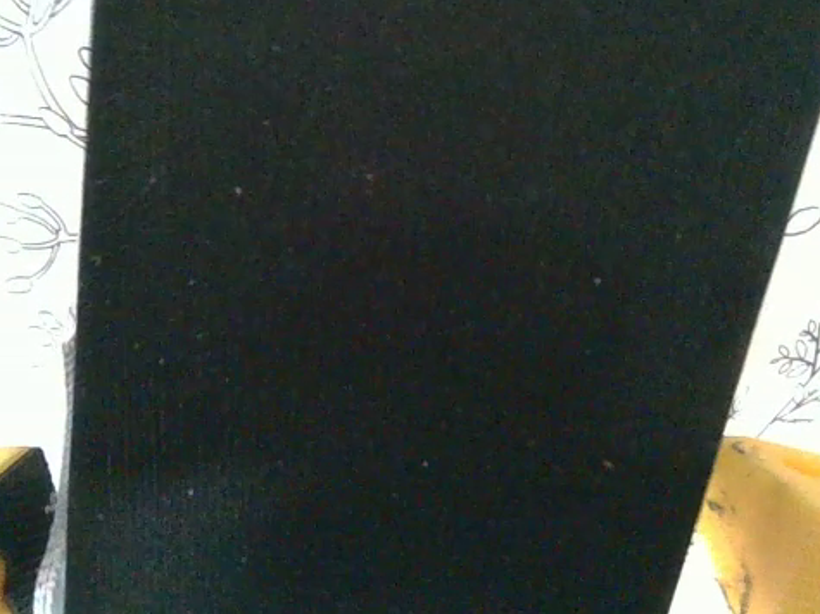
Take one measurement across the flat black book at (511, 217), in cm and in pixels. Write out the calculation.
Actual size: about 7.6 cm
Edge pixels: (83, 217), (788, 217)
Apparent size = 788 - 83 = 705 px
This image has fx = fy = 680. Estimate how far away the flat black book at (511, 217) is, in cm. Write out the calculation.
Distance = focal length * actual size / apparent size = 680 * 7.6 / 705 = 7.3 cm
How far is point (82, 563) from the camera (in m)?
0.084
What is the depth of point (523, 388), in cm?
7.7
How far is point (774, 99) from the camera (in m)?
0.068
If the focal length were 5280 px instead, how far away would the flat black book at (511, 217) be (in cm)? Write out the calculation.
Distance = focal length * actual size / apparent size = 5280 * 7.6 / 705 = 56.9 cm
